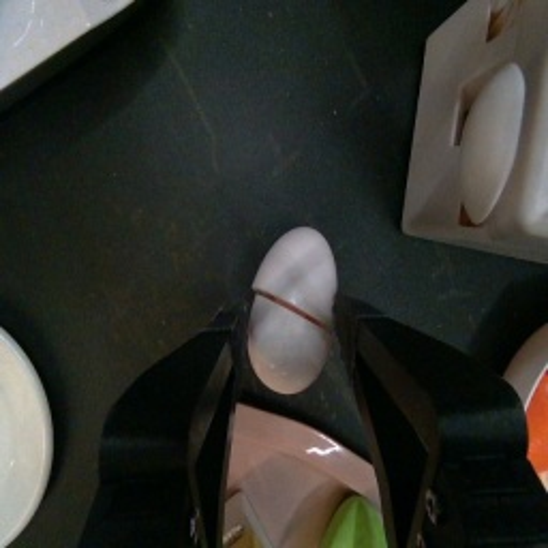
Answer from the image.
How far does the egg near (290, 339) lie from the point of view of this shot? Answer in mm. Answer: Around 140 millimetres
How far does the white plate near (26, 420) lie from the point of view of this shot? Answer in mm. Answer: Around 166 millimetres
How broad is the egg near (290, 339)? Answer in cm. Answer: Around 3.4 centimetres
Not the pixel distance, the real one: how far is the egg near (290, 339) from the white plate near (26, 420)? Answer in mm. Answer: Around 137 millimetres
